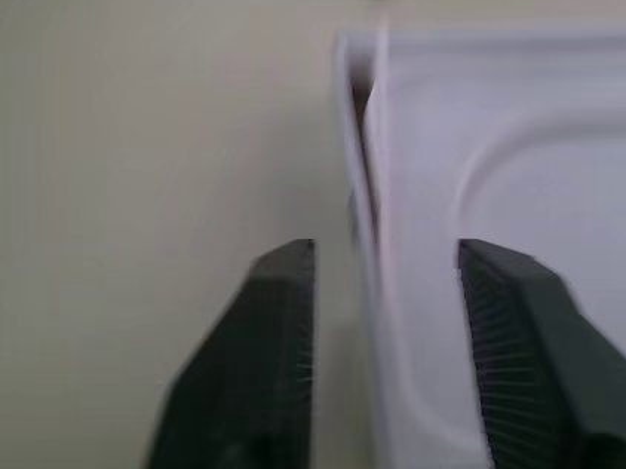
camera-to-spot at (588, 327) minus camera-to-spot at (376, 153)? Approx. -5.4 centimetres
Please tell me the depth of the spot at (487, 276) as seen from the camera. Approx. 8.1 centimetres
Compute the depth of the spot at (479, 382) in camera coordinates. Approx. 8.4 centimetres
